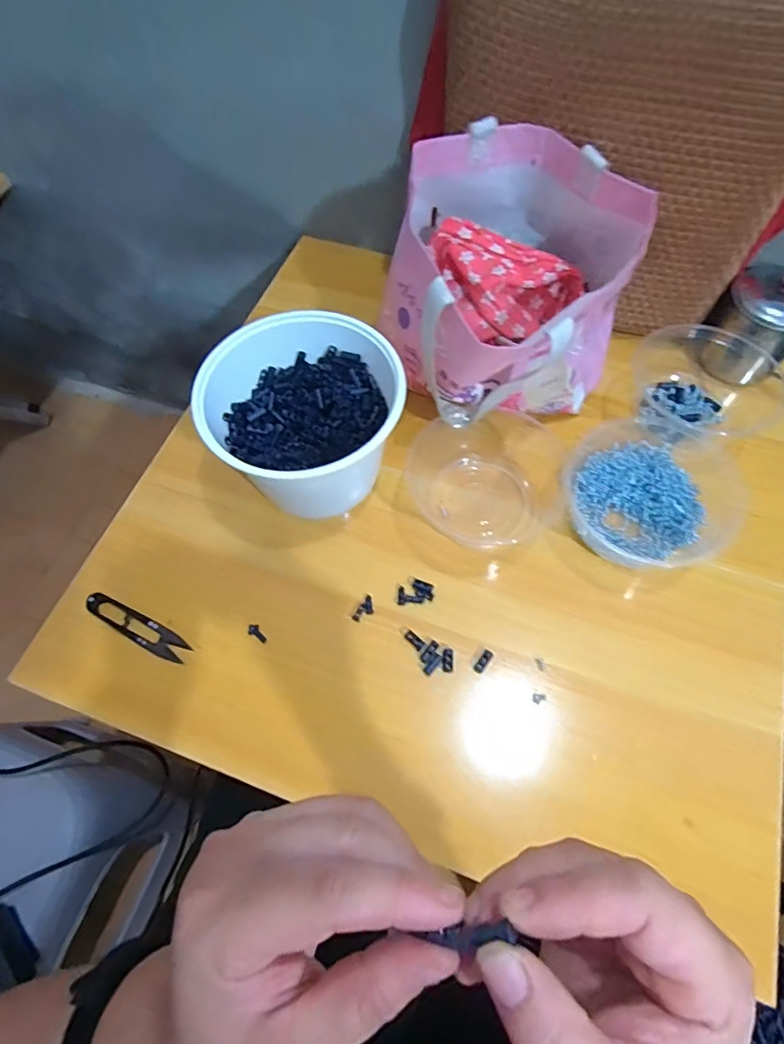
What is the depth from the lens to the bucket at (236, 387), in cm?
48.3
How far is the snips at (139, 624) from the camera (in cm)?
45.8
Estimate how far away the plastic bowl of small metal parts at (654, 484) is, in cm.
48.6
